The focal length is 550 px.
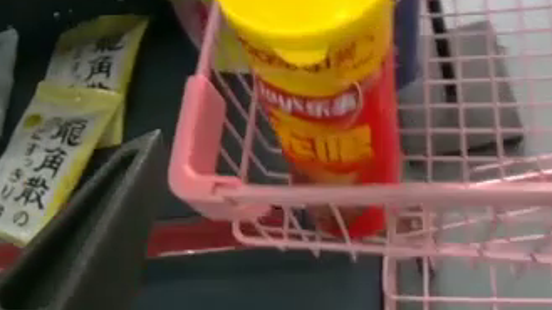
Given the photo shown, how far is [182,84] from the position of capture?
25.11 inches

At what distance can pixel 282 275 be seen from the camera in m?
0.896

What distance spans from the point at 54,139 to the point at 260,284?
41.5cm

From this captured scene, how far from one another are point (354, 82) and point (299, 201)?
0.071m

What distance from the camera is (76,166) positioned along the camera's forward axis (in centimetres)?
60.4

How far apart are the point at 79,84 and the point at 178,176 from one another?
1.424ft

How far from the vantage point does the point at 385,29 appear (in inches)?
8.19

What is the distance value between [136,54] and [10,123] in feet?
0.578

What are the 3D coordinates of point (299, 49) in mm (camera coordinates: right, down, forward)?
(8, -36, 195)

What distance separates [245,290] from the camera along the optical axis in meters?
0.910

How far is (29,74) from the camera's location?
74.8cm

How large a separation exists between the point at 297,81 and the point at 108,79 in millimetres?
487

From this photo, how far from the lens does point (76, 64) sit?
2.269 ft

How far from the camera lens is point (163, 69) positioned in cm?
65.9

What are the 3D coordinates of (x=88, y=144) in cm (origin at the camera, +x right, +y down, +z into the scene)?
(-19.7, -1.0, 61.1)

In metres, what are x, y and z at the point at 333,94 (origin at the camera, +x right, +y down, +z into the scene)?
(0.023, -0.024, 0.223)

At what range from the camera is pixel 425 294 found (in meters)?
0.792
